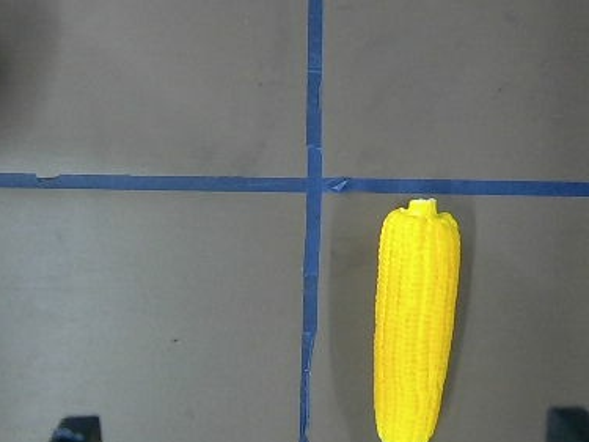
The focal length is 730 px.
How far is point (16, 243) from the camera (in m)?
0.503
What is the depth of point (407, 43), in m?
0.488
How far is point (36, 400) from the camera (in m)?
0.509
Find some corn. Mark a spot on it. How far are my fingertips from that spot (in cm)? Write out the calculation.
Where the fingertips would meet: pixel (319, 429), depth ≈ 16.0 cm
Corn: pixel (421, 241), depth ≈ 45.2 cm
Ahead = object depth - fingertip depth = 45.2 - 16.0 = 29.2 cm
Right of the fingertips ≈ 8.5 cm
Down from the fingertips ≈ -1.1 cm
Straight-line distance = sqrt(ahead^2 + right^2 + down^2) = sqrt(29.2^2 + 8.5^2 + (-1.1)^2) = 30.4 cm
